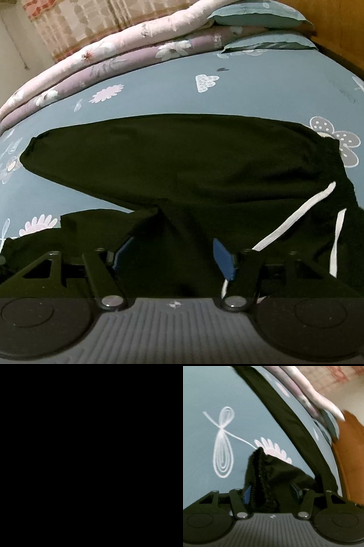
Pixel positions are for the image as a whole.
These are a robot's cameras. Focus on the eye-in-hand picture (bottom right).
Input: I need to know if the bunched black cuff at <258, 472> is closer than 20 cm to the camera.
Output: Yep.
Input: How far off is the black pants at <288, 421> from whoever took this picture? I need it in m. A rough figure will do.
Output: Close to 0.37 m.
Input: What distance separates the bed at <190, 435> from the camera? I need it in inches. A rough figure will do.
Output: 4 in, roughly.
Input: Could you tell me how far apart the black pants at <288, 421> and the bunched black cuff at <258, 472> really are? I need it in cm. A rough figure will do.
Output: 27 cm
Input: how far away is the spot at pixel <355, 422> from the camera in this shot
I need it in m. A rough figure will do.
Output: 1.11 m from the camera.
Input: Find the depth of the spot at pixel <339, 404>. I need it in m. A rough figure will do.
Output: The spot at pixel <339, 404> sits about 1.58 m away.
